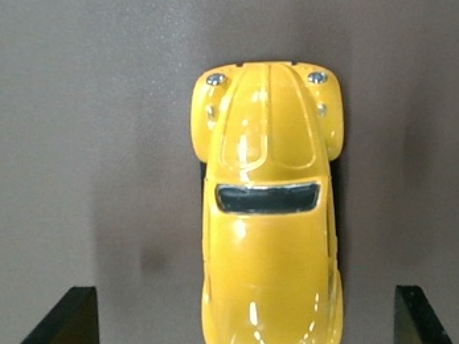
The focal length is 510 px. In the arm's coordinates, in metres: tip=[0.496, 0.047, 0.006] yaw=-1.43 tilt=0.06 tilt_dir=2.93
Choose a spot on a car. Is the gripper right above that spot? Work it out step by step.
Car: pixel (267, 230)
Going straight down, the gripper lands at: (247, 296)
Error right in the picture ≈ 0.008 m
Error up in the picture ≈ 0.028 m
Picture right, in the arm's axes = (cos(yaw), sin(yaw)) = (cos(-1.43), sin(-1.43)) = (0.140, -0.990)
Picture up, in the arm's axes = (-sin(yaw), cos(yaw)) = (0.990, 0.140)
Move = error right * picture right + error up * picture up = 0.008 * (0.140, -0.990) + 0.028 * (0.990, 0.140) = (0.029, -0.004) m
Goal = tip + move = (0.496, 0.047) + (0.029, -0.004) = (0.525, 0.043) m
Distance to move = sqrt(0.029^2 + (-0.004)^2) = 0.029 m
Lined up (within 0.02 m)? 0.029 >= 0.02, so no
